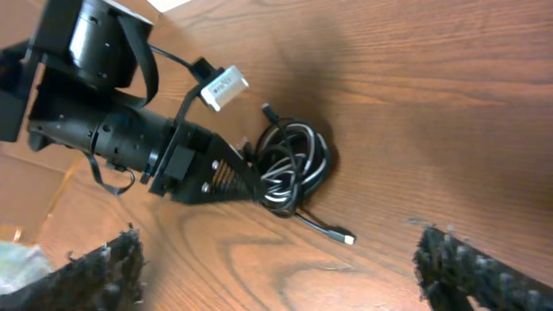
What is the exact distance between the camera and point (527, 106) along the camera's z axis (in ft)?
0.760

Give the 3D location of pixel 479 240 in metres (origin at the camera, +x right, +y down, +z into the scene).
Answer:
(0.160, 0.067, 0.216)

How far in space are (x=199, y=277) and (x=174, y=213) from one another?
0.406 ft

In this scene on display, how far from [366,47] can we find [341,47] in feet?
0.124

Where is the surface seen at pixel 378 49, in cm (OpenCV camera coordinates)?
(12.9, -13.0, 34.6)

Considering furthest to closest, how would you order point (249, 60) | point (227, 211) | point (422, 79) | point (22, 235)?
point (22, 235), point (249, 60), point (227, 211), point (422, 79)

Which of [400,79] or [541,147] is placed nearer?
[541,147]

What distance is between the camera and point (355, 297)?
252 millimetres

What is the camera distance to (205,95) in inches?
9.72

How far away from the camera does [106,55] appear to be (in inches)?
7.94

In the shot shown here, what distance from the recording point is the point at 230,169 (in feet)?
0.823

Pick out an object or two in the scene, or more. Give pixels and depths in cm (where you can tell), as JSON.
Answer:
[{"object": "white cable", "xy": [274, 193]}, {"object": "small plug", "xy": [346, 238], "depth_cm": 27.3}]

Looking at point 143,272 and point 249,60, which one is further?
point 249,60

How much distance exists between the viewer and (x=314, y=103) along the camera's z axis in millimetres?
374

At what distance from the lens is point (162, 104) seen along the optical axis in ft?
2.116

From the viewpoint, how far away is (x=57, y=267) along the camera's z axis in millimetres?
631

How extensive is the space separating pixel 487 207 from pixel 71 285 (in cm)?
26.8

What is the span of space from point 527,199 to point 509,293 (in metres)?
0.209
